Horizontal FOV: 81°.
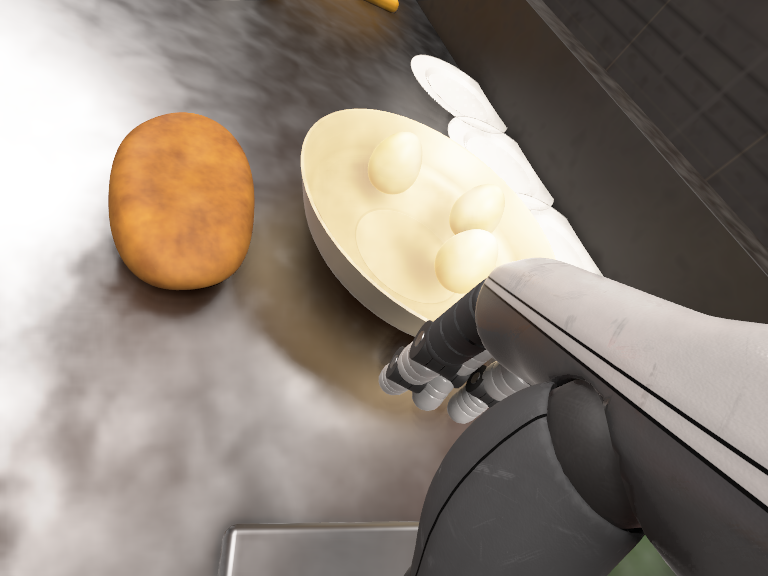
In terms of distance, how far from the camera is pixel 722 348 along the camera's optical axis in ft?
0.26

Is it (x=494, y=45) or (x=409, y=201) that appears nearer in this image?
(x=409, y=201)

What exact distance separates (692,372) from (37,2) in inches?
29.24

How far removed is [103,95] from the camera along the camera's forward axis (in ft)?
1.64

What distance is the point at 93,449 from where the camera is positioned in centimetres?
30.6

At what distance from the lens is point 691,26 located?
5.340 ft

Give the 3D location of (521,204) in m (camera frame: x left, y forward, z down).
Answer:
(-0.200, 0.650, -0.121)

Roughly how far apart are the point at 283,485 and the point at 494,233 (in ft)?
1.51

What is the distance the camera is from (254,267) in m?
0.46

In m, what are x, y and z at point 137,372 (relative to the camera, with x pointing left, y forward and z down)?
(0.192, 0.348, 0.066)

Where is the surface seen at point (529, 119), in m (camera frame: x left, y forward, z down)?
(-0.312, 0.958, -0.361)

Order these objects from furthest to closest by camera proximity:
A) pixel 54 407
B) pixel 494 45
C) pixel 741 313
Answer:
pixel 494 45 > pixel 741 313 > pixel 54 407

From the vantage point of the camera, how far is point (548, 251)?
0.61 metres

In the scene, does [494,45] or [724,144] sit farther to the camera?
[724,144]

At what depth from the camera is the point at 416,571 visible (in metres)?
0.11

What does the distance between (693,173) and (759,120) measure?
1.03 metres

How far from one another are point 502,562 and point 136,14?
2.526ft

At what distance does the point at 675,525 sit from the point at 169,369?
364mm

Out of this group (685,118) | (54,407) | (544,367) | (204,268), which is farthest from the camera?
(685,118)

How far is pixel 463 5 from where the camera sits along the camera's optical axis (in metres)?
1.15

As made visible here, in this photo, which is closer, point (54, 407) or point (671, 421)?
point (671, 421)

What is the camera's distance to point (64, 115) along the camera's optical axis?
457 mm

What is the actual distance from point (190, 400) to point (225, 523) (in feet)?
0.31
